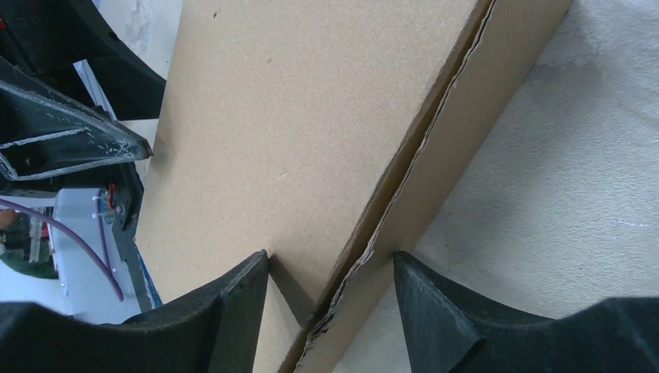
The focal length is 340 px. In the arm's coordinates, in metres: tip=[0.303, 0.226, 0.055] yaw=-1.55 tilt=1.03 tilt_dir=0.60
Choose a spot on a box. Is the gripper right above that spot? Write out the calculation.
Box: at (337, 97)
Spot straight below the gripper: (331, 250)
Error right in the image ≈ 0.019 m
Error up in the image ≈ 0.061 m
Image right, in the arm's axes = (cos(yaw), sin(yaw)) = (cos(-1.55), sin(-1.55)) = (0.021, -1.000)
Image up, in the arm's axes = (-sin(yaw), cos(yaw)) = (1.000, 0.021)
Move = error right * image right + error up * image up = 0.019 * (0.021, -1.000) + 0.061 * (1.000, 0.021) = (0.061, -0.018) m
New position = tip + move = (0.303, 0.226) + (0.061, -0.018) = (0.364, 0.208) m
Length of the move = sqrt(0.061^2 + (-0.018)^2) = 0.064 m
Lined up (within 0.02 m)? 0.064 >= 0.02, so no
